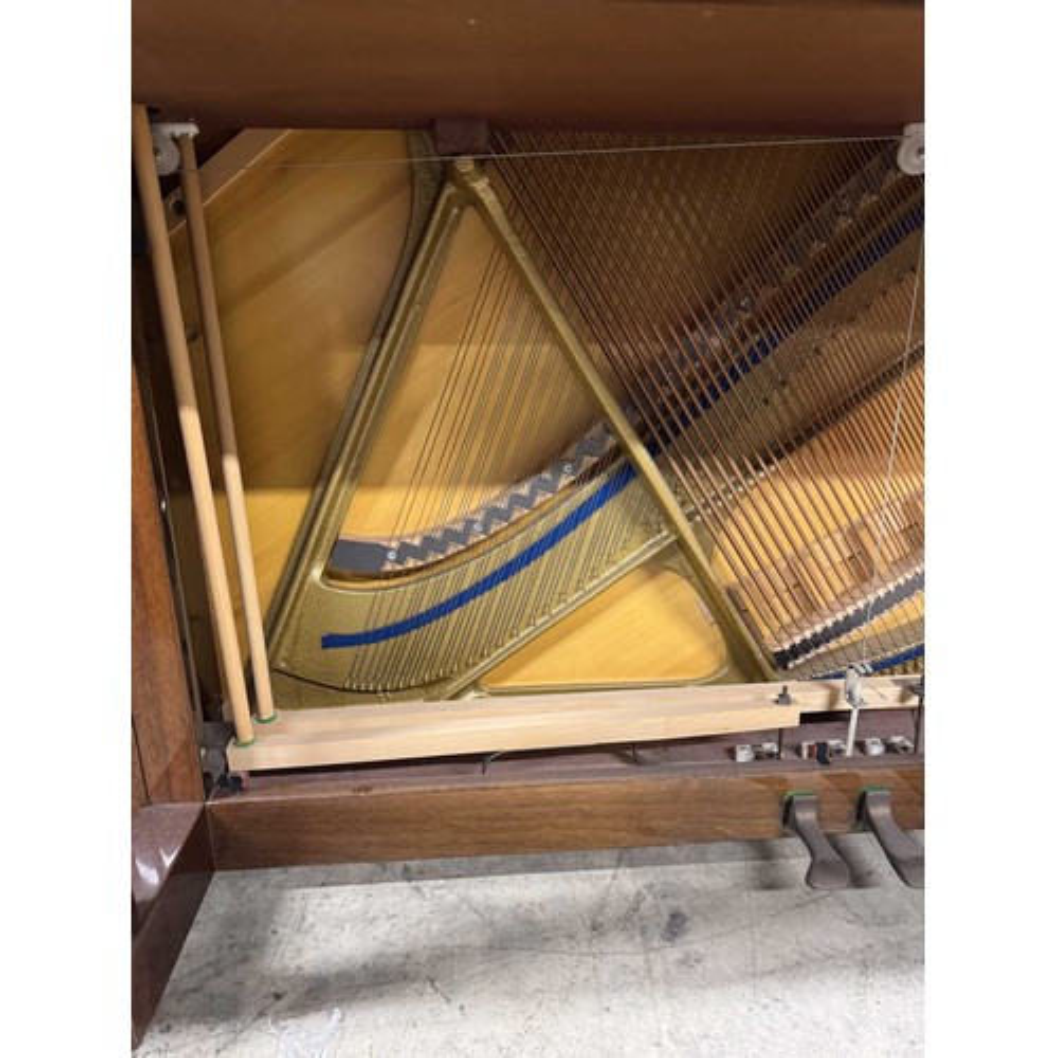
What's the camera depth reading for the mahogany wood panel at column 538, row 813 in m? Digits only. Answer: 0.885
In this picture, how far from the camera is the soft pedal at column 815, row 843 in m? Digits only. Answer: 0.859
Need depth of the brass pedal at column 891, row 836 from the camera. Give it in m. Digits only. Answer: 0.858
What distance separates pixel column 819, row 375 from the camera in m? Digits only. Answer: 0.997
What distance is pixel column 276, row 242 from the camera at in m? Digits only. Answer: 0.947
